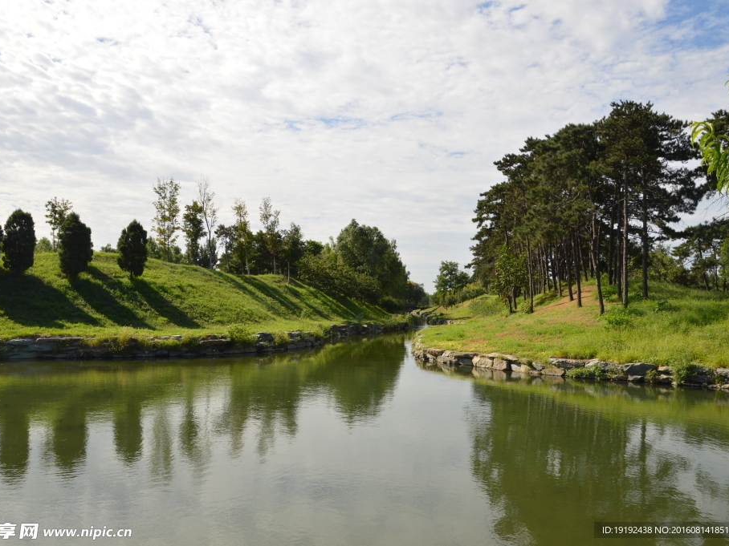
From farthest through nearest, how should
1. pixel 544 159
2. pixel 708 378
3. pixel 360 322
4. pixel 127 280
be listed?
pixel 360 322
pixel 127 280
pixel 544 159
pixel 708 378

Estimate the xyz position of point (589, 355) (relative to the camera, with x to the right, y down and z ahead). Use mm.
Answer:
(11492, 4223, 23738)

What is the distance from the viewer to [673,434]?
1307cm

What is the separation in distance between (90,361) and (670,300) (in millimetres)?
35699

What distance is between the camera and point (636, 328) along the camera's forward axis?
2597 cm

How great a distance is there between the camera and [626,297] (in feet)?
101

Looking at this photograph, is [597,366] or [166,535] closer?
[166,535]

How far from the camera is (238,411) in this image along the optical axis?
1575 centimetres

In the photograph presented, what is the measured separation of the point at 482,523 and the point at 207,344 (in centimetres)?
2558

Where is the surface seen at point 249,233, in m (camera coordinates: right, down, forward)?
(-15.87, -5.41, 65.06)

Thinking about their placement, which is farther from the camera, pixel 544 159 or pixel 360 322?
pixel 360 322

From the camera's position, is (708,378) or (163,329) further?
(163,329)

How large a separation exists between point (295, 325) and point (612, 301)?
27579 mm

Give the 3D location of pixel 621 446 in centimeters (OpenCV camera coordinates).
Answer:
(663, 450, 1201)

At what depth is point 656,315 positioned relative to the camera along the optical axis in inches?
1073

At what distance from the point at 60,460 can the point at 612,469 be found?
487 inches

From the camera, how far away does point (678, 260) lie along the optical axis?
64.7m

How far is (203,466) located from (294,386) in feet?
33.2

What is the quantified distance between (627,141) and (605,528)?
1046 inches

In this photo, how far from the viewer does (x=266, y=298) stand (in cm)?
5479

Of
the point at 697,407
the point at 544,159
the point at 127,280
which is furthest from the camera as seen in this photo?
the point at 127,280

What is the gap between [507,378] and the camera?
76.9 feet

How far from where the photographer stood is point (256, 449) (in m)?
11.8
